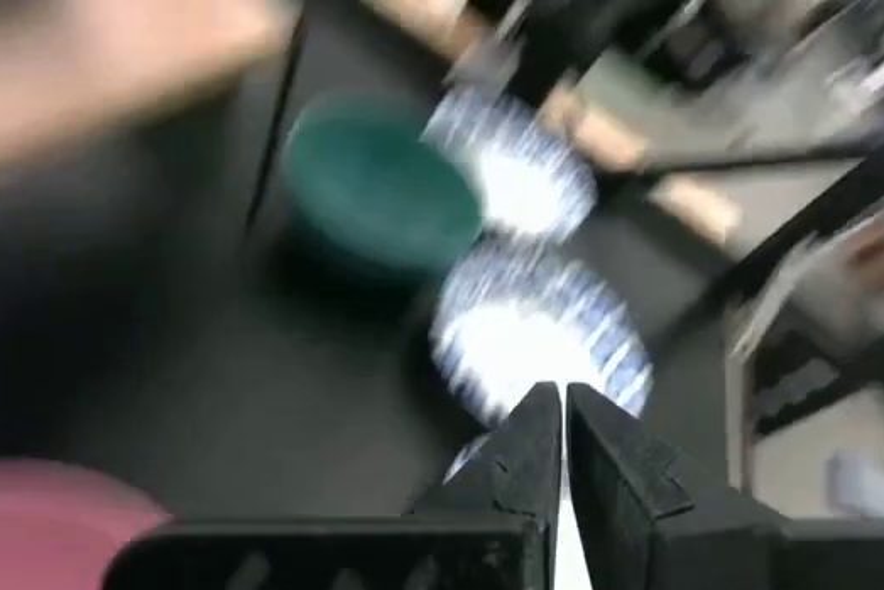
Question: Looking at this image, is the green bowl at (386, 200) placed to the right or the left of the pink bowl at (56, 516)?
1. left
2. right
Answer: 2.

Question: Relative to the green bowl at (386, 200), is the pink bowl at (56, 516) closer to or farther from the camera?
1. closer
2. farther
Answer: 1.

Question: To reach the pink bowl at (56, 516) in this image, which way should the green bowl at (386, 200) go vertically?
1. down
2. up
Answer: 1.

